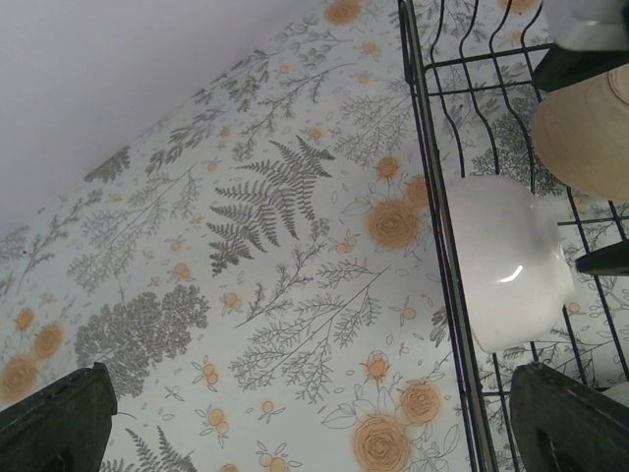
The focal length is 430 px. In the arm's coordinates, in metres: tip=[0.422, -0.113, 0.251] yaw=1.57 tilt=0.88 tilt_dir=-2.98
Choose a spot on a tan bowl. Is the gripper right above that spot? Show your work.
Tan bowl: at (621, 127)
Going straight down, the gripper lands at: (373, 416)
Error right in the picture ~ 0.178 m
Error up in the picture ~ 0.169 m
Picture right, in the arm's axes = (cos(yaw), sin(yaw)) = (cos(1.57), sin(1.57)) = (0.001, 1.000)
Picture up, in the arm's axes = (-sin(yaw), cos(yaw)) = (-1.000, 0.001)
Move = error right * picture right + error up * picture up = 0.178 * (0.001, 1.000) + 0.169 * (-1.000, 0.001) = (-0.169, 0.178) m
Goal = tip + move = (0.422, -0.113) + (-0.169, 0.178) = (0.253, 0.065) m
Length of the move = sqrt((-0.169)**2 + 0.178**2) = 0.245 m
Lined up (within 0.02 m)? 0.245 >= 0.02, so no
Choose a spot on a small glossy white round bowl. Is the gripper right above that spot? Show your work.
Small glossy white round bowl: at (517, 280)
Going straight down, the gripper lands at: (373, 416)
Error right in the picture ~ 0.082 m
Error up in the picture ~ 0.058 m
Picture right, in the arm's axes = (cos(yaw), sin(yaw)) = (cos(1.57), sin(1.57)) = (0.001, 1.000)
Picture up, in the arm's axes = (-sin(yaw), cos(yaw)) = (-1.000, 0.001)
Move = error right * picture right + error up * picture up = 0.082 * (0.001, 1.000) + 0.058 * (-1.000, 0.001) = (-0.058, 0.082) m
Goal = tip + move = (0.422, -0.113) + (-0.058, 0.082) = (0.364, -0.031) m
Length of the move = sqrt((-0.058)**2 + 0.082**2) = 0.100 m
Lined up (within 0.02 m)? 0.100 >= 0.02, so no
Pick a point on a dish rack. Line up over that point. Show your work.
Dish rack: at (453, 31)
Going straight down, the gripper lands at: (373, 416)
Error right in the picture ~ 0.108 m
Error up in the picture ~ 0.358 m
Picture right, in the arm's axes = (cos(yaw), sin(yaw)) = (cos(1.57), sin(1.57)) = (0.001, 1.000)
Picture up, in the arm's axes = (-sin(yaw), cos(yaw)) = (-1.000, 0.001)
Move = error right * picture right + error up * picture up = 0.108 * (0.001, 1.000) + 0.358 * (-1.000, 0.001) = (-0.358, 0.108) m
Goal = tip + move = (0.422, -0.113) + (-0.358, 0.108) = (0.064, -0.005) m
Length of the move = sqrt((-0.358)**2 + 0.108**2) = 0.374 m
Already lined up (within 0.02 m)? 0.374 >= 0.02, so no
